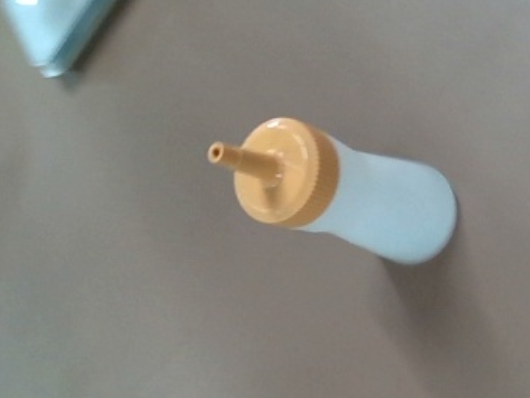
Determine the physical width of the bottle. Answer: 1.8 in
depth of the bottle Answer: 11.3 in
